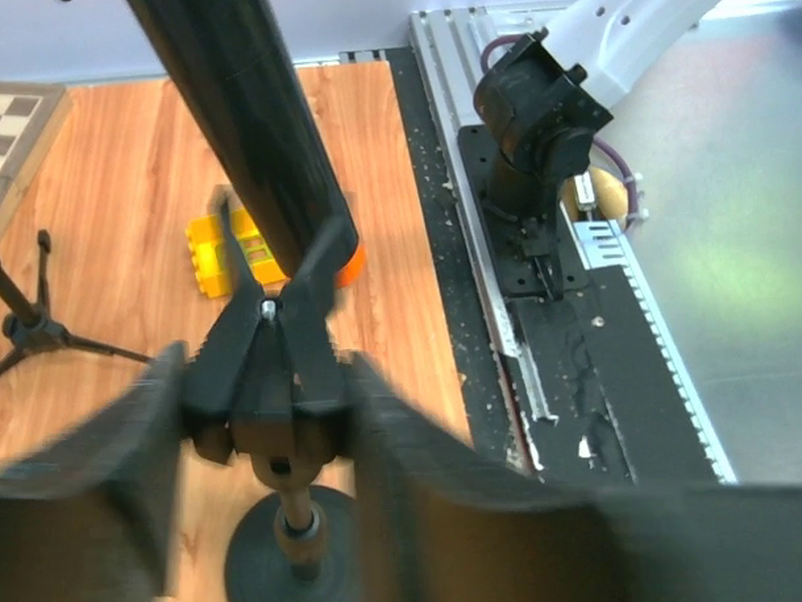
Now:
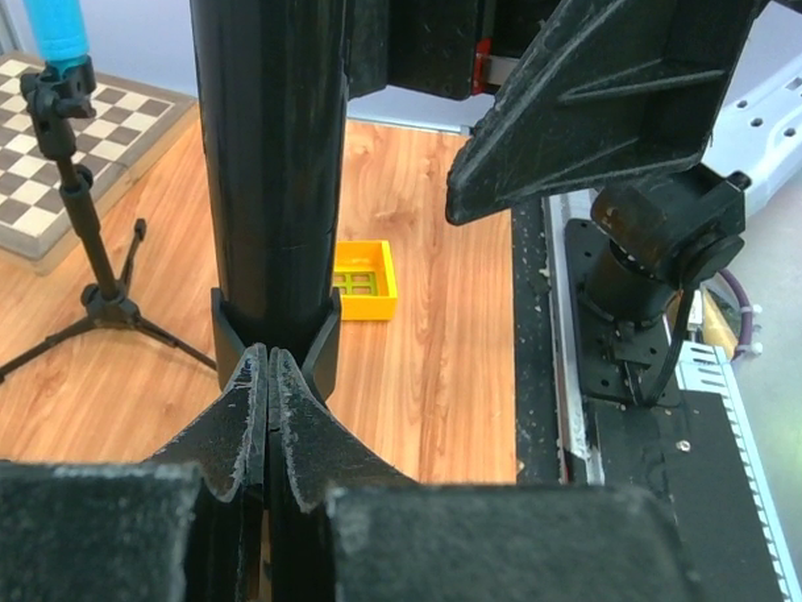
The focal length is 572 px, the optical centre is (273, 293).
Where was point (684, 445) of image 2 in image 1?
[598, 321]
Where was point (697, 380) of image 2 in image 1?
[599, 256]
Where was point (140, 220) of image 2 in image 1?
[41, 232]
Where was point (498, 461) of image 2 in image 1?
[442, 380]
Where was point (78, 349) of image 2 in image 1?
[15, 382]
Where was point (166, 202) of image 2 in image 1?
[63, 204]
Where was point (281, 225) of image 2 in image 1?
moved
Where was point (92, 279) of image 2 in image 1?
[8, 310]
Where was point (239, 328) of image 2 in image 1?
moved
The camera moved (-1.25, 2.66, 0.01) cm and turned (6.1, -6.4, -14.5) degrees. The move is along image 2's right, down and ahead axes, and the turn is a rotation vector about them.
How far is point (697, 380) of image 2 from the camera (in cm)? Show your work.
Match in image 1: (599, 256)
Lens distortion: small
Without the rotation = (599, 256) rotated by (-6.1, 6.4, 14.5) degrees = (683, 414)
Disparity in y = 414 - 380 = 34 px
Pixels from centre = 414 - 293 = 121 px
Depth = (focal length * move down - pixels from centre * move ahead) / disparity = (572 * 2.66 - 121 * 0.01) / 34 = (1521.52 - 1.21) / 34 = 1520.31 / 34 = 44.7 cm
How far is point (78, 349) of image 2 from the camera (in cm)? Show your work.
Match in image 1: (15, 382)
Lens distortion: small
Without the rotation = (15, 382) rotated by (-6.1, 6.4, 14.5) degrees = (64, 381)
Disparity in y = 381 - 349 = 32 px
Pixels from centre = 381 - 293 = 88 px
Depth = (focal length * move down - pixels from centre * move ahead) / disparity = (572 * 2.66 - 88 * 0.01) / 32 = (1521.52 - 0.88) / 32 = 1520.64 / 32 = 47.5 cm
